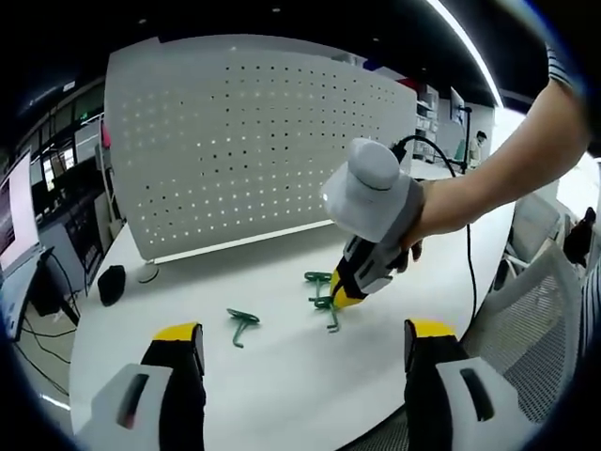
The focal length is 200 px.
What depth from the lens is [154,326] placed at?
201 mm

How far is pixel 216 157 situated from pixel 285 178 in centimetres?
13.5

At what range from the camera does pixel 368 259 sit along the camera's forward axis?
7.77 inches

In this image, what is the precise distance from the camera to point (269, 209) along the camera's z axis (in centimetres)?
38.4

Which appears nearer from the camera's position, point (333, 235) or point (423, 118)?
point (333, 235)

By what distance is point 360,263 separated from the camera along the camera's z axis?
0.22 m

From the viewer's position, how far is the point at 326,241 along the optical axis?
0.40m

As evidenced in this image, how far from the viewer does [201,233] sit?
0.34 metres

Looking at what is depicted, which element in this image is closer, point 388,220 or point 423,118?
point 388,220

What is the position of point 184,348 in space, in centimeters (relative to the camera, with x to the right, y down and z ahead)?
(-5.4, 5.4, 6.8)

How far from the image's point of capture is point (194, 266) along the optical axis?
323mm

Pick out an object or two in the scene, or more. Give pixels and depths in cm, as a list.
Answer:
- white pegboard [254, 141]: 31.0 cm
- white table [282, 395]: 15.0 cm

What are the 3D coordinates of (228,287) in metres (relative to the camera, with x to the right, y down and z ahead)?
(-0.114, 0.087, 0.285)

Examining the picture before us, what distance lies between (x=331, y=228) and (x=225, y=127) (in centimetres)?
30.4

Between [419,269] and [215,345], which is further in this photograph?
[419,269]

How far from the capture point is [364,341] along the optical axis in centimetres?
20.5

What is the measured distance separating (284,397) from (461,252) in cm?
45.1

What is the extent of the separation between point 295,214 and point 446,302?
13.18 inches
